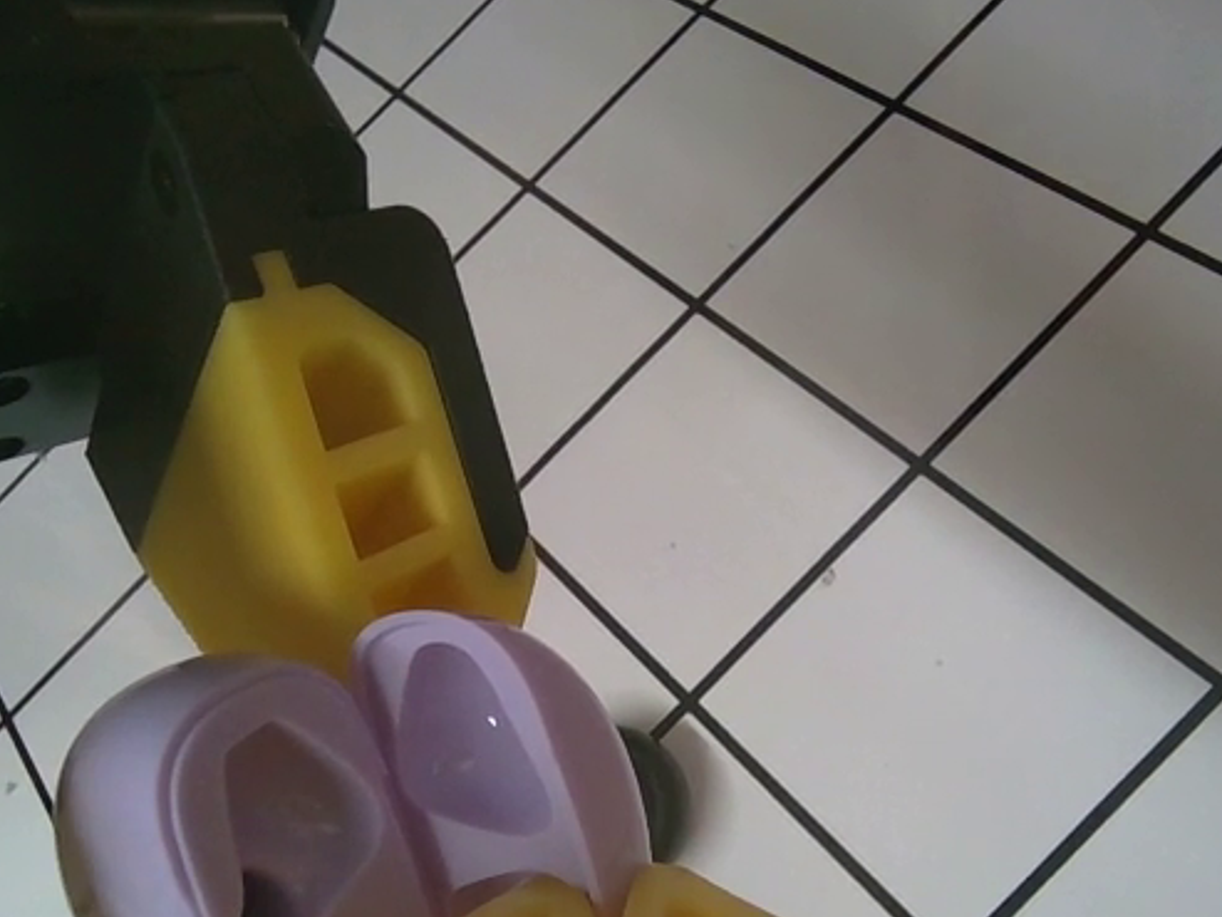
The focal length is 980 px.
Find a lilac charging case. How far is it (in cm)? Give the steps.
Position in the image: (268, 826)
Opposite edges: (76, 914), (611, 722)
Apparent span = √((611 - 76)² + (914 - 722)²) = 568 px
Actual span ≈ 5.2 cm
Distance from the camera = focal length · actual span / apparent span = 980 · 5.2 / 568 = 9.0 cm
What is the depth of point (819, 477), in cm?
30.6
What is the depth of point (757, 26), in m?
0.379
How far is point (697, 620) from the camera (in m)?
0.304
